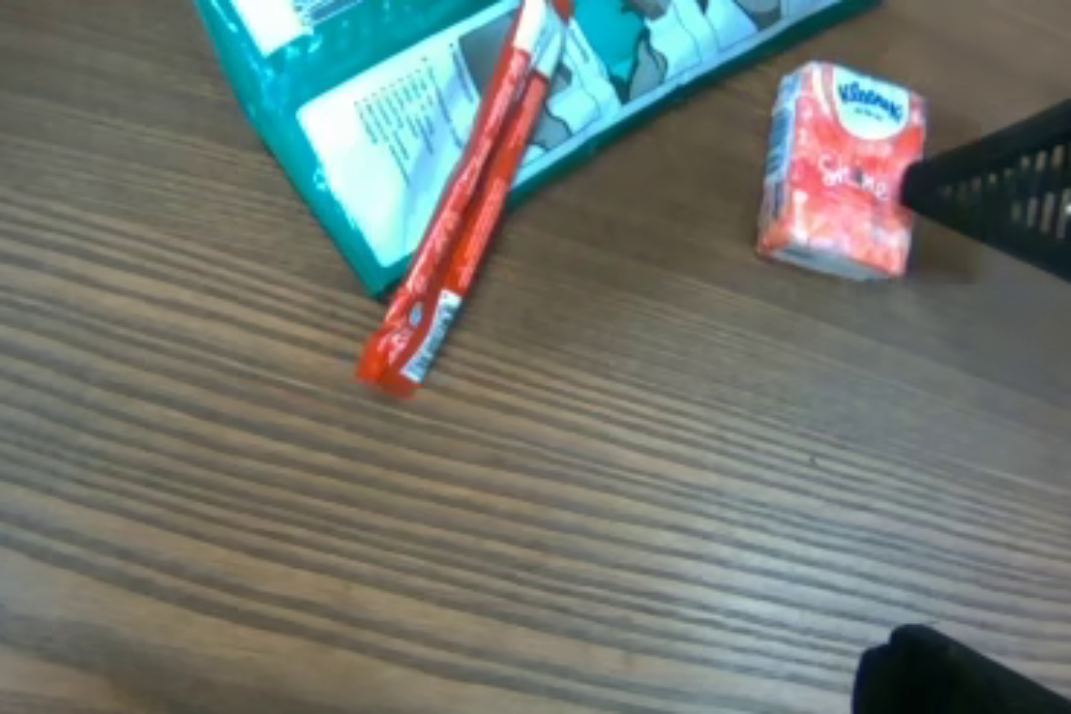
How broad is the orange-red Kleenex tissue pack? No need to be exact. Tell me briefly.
Maybe 2 in.
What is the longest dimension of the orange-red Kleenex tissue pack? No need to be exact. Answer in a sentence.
It's about 3 in long.
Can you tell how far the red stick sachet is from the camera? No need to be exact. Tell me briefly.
12 in or so.
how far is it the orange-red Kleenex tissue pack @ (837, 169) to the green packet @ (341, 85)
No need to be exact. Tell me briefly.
Somewhere around 7 in.
